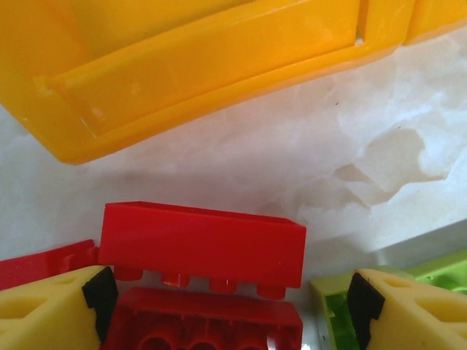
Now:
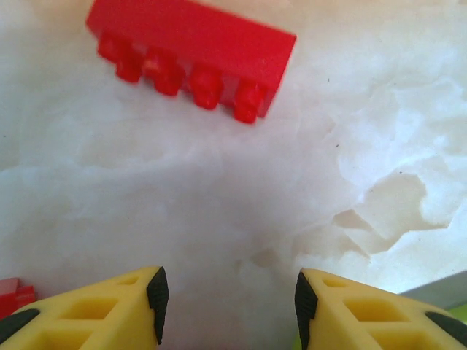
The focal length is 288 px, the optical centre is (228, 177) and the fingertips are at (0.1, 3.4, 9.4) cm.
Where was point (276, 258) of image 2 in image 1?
[280, 209]
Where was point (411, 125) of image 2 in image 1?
[410, 82]
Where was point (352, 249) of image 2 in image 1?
[353, 200]
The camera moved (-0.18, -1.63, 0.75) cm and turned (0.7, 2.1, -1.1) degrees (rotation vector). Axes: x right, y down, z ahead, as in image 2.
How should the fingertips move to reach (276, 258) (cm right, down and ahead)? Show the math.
Match in image 1: (280, 209)
Lens distortion: small
Without the rotation = (280, 209) rotated by (-0.7, -2.1, 1.1) degrees = (269, 213)
Disparity in y = 213 - 258 = -45 px
Pixels from centre = 213 - 177 = 36 px
Depth = (focal length × move down - pixels from centre × move ahead) / disparity = (288 × (-1.63) - 36 × 0.75) / (-45) = (-469.44 - 27) / (-45) = -496.44 / (-45) = 11.0 cm
Right of the camera = (x - centre x) × depth / focal length = (276 - 228) × 11.0 / 288 = 1.8 cm
Down from the camera = (y - centre y) × depth / focal length = (258 - 177) × 11.0 / 288 = 3.1 cm
From the fingertips = (right, down, depth) - fingertips = (1.8, 3.1, 11.0) - (0.1, 3.4, 9.4) = (1.7, -0.3, 1.6) cm
Between the fingers? no
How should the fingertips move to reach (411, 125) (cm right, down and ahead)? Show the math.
Match in image 1: (410, 82)
Lens distortion: small
Without the rotation = (410, 82) rotated by (-0.7, -2.1, 1.1) degrees = (397, 91)
Disparity in y = 91 - 125 = -34 px
Pixels from centre = 91 - 177 = -86 px
Depth = (focal length × move down - pixels from centre × move ahead) / disparity = (288 × (-1.63) - (-86) × 0.75) / (-34) = (-469.44 - (-64.5)) / (-34) = -404.94 / (-34) = 11.9 cm
Right of the camera = (x - centre x) × depth / focal length = (411 - 228) × 11.9 / 288 = 7.6 cm
Down from the camera = (y - centre y) × depth / focal length = (125 - 177) × 11.9 / 288 = -2.1 cm
From the fingertips = (right, down, depth) - fingertips = (7.6, -2.1, 11.9) - (0.1, 3.4, 9.4) = (7.5, -5.5, 2.5) cm
Between the fingers? no
